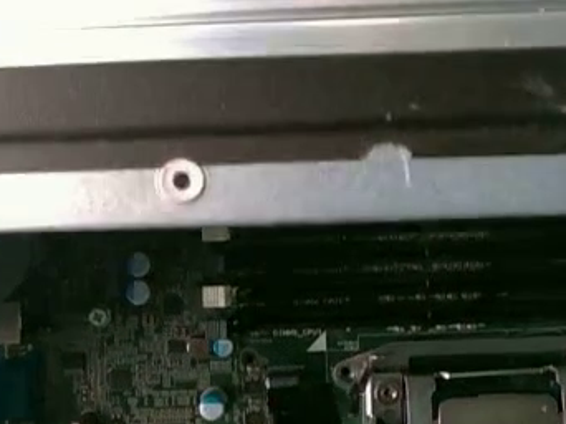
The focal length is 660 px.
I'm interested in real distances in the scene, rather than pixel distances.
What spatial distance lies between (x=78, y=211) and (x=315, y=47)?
187 millimetres

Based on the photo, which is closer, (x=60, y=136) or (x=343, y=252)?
(x=60, y=136)

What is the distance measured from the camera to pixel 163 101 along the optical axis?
0.071 metres

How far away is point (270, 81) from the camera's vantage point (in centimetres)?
7.2

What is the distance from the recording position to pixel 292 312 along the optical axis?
22.1 centimetres

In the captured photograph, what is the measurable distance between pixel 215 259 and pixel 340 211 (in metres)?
0.136

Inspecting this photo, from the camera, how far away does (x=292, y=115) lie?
0.236 feet

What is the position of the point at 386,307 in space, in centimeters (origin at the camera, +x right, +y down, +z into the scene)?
(3.4, 3.1, 22.2)

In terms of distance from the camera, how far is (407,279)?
0.221 m

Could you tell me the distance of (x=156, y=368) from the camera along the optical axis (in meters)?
0.222

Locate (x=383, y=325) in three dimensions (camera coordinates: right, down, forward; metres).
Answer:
(0.033, 0.037, 0.221)

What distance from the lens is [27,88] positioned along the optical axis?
0.233 feet

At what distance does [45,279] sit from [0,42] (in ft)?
0.306

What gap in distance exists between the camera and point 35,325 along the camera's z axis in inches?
8.65

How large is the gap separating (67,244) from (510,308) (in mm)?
149

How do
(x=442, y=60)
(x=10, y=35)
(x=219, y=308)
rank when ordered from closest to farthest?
1. (x=442, y=60)
2. (x=219, y=308)
3. (x=10, y=35)

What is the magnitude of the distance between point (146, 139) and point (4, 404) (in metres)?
0.172

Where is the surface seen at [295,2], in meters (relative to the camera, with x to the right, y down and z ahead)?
(0.005, -0.080, 0.245)

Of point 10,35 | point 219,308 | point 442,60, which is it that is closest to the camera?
point 442,60

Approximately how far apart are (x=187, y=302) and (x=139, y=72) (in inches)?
6.20

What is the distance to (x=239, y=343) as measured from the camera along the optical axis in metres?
0.222

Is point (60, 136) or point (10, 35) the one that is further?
point (10, 35)

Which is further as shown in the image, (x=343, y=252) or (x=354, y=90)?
(x=343, y=252)
